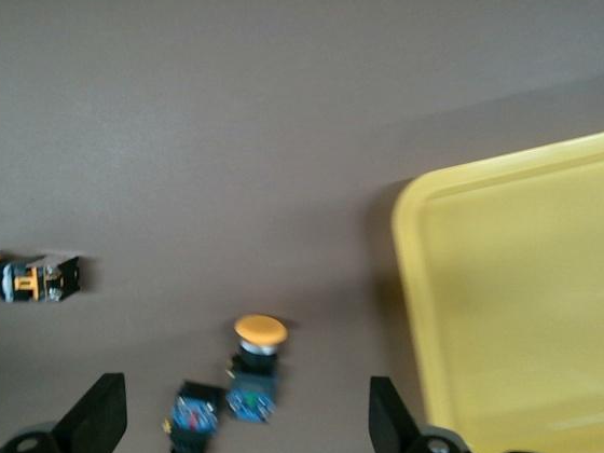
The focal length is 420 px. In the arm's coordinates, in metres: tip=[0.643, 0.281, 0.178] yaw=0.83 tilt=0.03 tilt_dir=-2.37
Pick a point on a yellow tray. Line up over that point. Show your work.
Yellow tray: at (508, 238)
Going straight down, the gripper lands at: (271, 282)
Gap right in the picture ~ 0.189 m
Gap up in the picture ~ 0.035 m
Picture right, in the arm's axes = (cos(yaw), sin(yaw)) = (cos(0.83), sin(0.83)) = (0.675, 0.738)
Picture up, in the arm's axes = (-sin(yaw), cos(yaw)) = (-0.738, 0.675)
Move = gap right * picture right + gap up * picture up = 0.189 * (0.675, 0.738) + 0.035 * (-0.738, 0.675) = (0.102, 0.163) m
Target = tip + move = (0.643, 0.281) + (0.102, 0.163) = (0.745, 0.444) m
Length of the move = sqrt(0.102**2 + 0.163**2) = 0.192 m
Lined up before the move (within 0.02 m)? 0.192 >= 0.02, so no
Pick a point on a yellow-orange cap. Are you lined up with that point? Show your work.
Yellow-orange cap: at (261, 330)
Going straight down, the gripper lands at: (271, 282)
Gap right in the picture ~ -0.008 m
Gap up in the picture ~ -0.033 m
Picture right, in the arm's axes = (cos(yaw), sin(yaw)) = (cos(0.83), sin(0.83)) = (0.675, 0.738)
Picture up, in the arm's axes = (-sin(yaw), cos(yaw)) = (-0.738, 0.675)
Move = gap right * picture right + gap up * picture up = -0.008 * (0.675, 0.738) + (-0.033) * (-0.738, 0.675) = (0.019, -0.028) m
Target = tip + move = (0.643, 0.281) + (0.019, -0.028) = (0.662, 0.253) m
Length of the move = sqrt(0.019**2 + (-0.028)**2) = 0.034 m
Lined up (within 0.02 m)? 0.034 >= 0.02, so no
